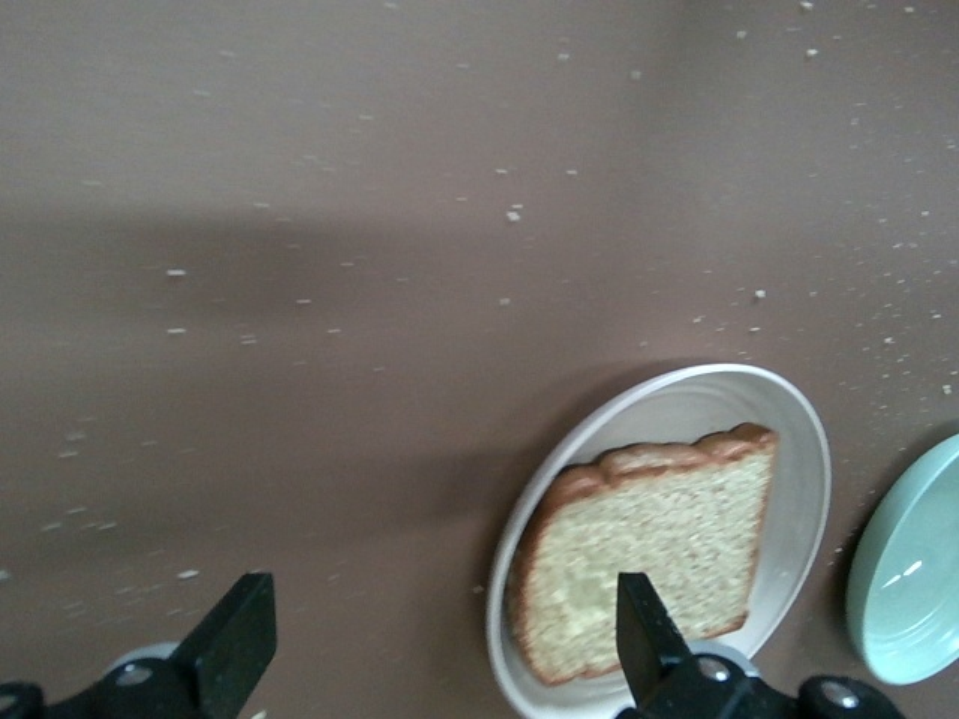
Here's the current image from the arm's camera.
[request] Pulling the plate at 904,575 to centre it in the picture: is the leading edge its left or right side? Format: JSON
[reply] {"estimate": "left"}
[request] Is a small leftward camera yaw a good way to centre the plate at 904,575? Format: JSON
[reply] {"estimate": "no"}
